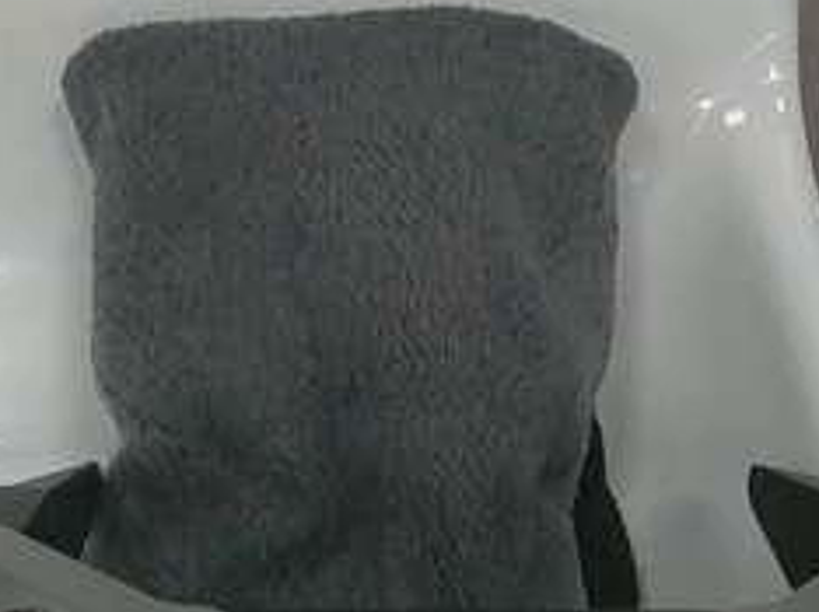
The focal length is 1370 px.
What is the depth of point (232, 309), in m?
0.207
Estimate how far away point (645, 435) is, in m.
0.242
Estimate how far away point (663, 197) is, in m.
0.252
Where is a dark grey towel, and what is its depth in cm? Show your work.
Position in the image: (358, 229)
Endpoints: (96, 307), (610, 307)
Apparent size = 610 - 96 = 514 px
Physical size ≈ 8.1 cm
Distance = focal length · physical size / apparent size = 1370 · 8.1 / 514 = 21.6 cm
